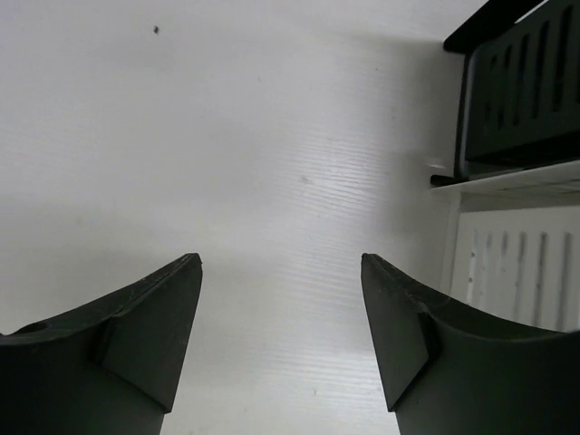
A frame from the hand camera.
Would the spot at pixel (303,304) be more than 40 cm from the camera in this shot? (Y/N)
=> N.
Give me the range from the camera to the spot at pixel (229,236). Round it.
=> Close to 25 cm.
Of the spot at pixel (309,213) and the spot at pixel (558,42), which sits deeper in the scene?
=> The spot at pixel (309,213) is further away.
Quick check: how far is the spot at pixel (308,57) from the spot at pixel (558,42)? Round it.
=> Close to 15 cm.
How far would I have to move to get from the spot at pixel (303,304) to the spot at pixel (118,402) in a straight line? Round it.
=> approx 18 cm
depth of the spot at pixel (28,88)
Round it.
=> The depth is 23 cm.
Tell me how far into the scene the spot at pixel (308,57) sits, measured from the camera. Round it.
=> Estimated at 25 cm.
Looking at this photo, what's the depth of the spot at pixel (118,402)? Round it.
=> Maybe 8 cm.
